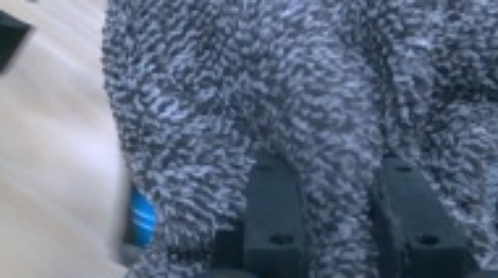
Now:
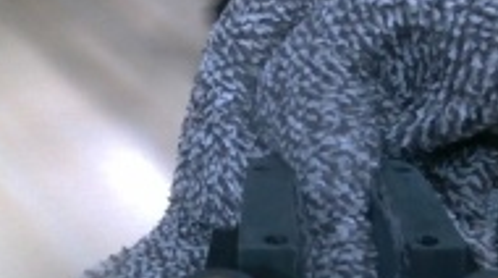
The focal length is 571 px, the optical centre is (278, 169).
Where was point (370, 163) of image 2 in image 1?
moved
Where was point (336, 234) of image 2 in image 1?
moved
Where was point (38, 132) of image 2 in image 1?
out of view
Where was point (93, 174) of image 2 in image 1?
out of view
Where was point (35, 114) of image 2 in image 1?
out of view
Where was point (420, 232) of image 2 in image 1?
on the gripper
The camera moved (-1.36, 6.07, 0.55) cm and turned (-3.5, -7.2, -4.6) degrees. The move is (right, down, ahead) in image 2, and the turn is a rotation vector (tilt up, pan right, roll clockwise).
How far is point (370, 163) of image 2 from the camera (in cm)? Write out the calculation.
Same point in image 1: it moved, so can't triangulate
Depth ≈ 9.7 cm
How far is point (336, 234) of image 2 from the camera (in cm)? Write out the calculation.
Same point in image 1: it moved, so can't triangulate
Depth ≈ 9.2 cm
